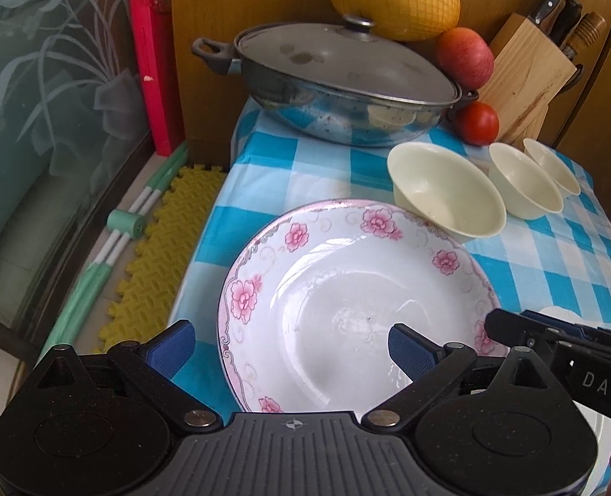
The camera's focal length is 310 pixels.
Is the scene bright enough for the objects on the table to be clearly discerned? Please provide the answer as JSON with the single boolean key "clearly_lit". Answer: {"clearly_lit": true}
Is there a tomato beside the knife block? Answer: Yes, there is a red tomato beside the knife block.
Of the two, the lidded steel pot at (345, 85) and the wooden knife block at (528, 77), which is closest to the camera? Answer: the lidded steel pot
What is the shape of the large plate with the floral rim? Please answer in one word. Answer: Round
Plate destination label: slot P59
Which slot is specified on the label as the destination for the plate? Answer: The label specifies slot P59 as the destination for the plate.
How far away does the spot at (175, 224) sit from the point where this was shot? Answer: 59.4cm
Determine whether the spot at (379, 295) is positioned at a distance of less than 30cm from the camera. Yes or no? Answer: yes
